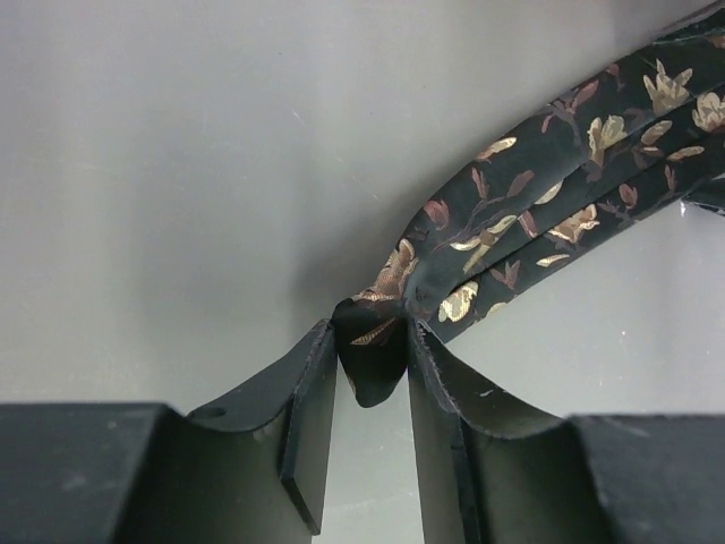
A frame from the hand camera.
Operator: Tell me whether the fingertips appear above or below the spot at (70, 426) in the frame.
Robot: Above.
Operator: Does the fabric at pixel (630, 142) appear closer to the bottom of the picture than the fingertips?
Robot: No.
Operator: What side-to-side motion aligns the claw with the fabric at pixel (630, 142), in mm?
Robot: Right: 116mm.
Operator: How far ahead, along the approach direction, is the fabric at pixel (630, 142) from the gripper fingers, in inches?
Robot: 3.6in.
